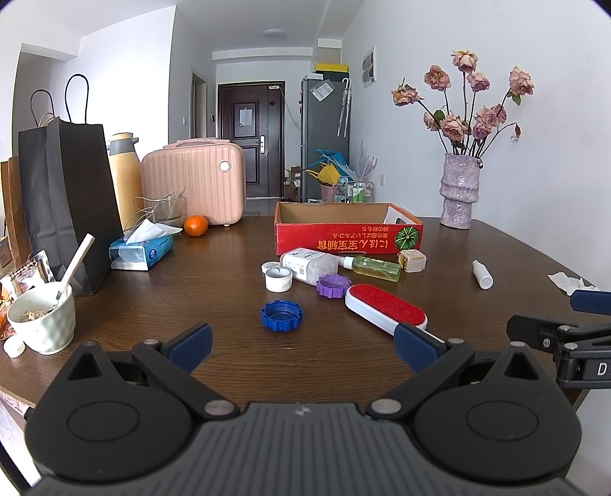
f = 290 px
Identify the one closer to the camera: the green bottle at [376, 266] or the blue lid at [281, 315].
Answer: The blue lid is nearer the lens.
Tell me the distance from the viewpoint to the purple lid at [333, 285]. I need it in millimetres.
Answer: About 458 mm.
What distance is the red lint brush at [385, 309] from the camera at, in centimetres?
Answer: Roughly 36.4 cm from the viewpoint.
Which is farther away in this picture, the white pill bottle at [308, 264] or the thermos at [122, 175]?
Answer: The thermos is further away.
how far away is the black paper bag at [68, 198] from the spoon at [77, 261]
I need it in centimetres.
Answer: It's about 12.7 cm.
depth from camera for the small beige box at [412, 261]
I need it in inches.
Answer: Roughly 20.7 in from the viewpoint.
